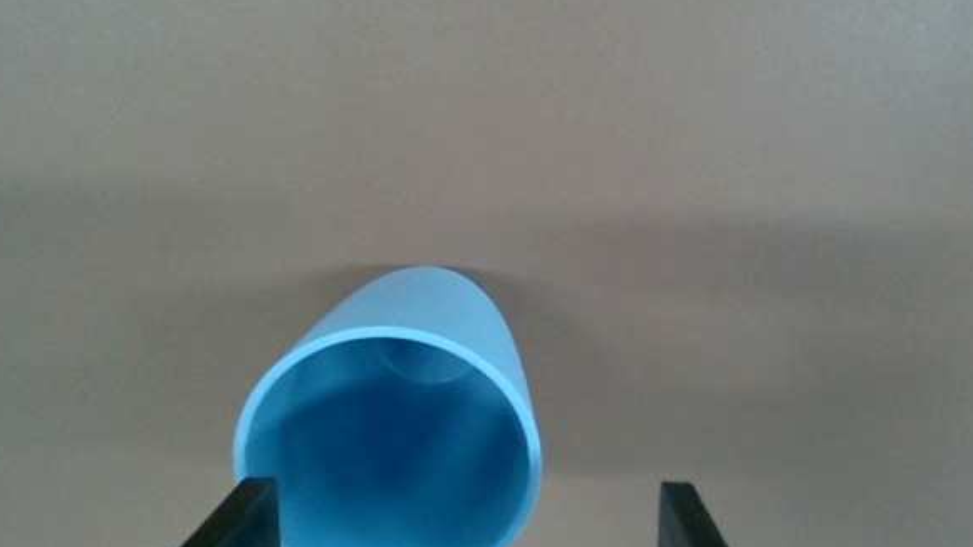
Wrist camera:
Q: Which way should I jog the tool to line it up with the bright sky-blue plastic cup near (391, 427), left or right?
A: left
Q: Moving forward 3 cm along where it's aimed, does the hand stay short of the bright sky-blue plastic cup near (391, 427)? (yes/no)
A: yes
